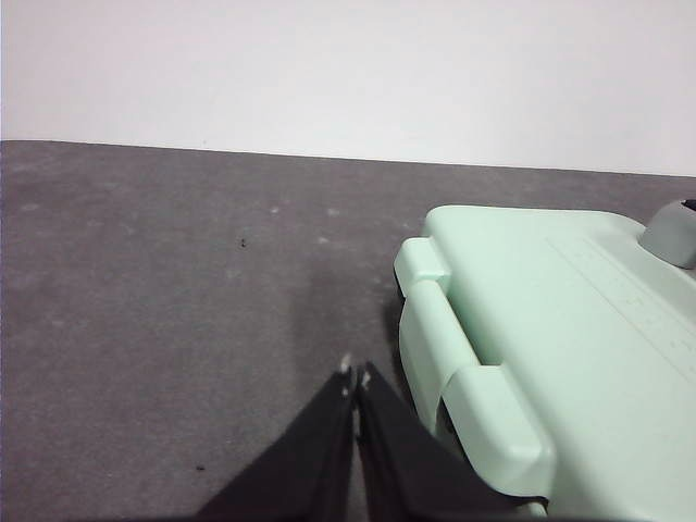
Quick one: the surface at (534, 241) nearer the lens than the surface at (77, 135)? yes
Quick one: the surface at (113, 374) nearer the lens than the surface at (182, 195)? yes
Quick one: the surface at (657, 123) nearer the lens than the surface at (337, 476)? no
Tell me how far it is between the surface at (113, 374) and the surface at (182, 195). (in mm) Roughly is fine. 288
